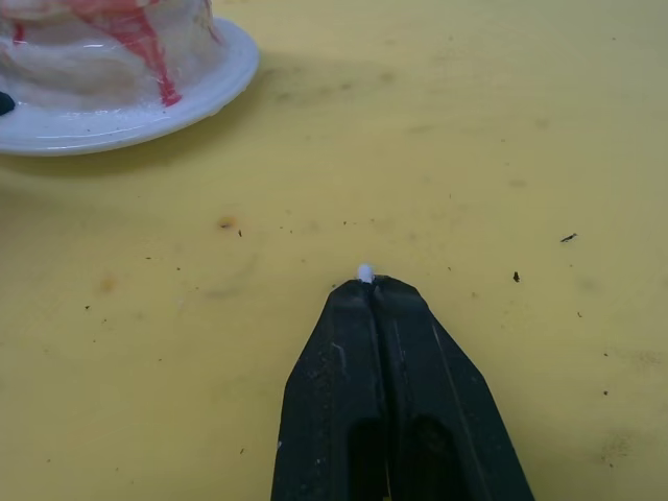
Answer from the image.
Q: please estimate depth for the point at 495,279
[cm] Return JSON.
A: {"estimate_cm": 11.2}
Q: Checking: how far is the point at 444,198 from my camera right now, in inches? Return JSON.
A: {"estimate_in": 5.2}
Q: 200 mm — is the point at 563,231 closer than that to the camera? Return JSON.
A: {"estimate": true}
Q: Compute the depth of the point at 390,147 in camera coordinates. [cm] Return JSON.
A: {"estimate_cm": 15.1}
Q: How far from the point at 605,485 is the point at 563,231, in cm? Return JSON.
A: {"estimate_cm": 7.0}
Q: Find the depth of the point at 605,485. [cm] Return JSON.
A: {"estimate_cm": 7.9}
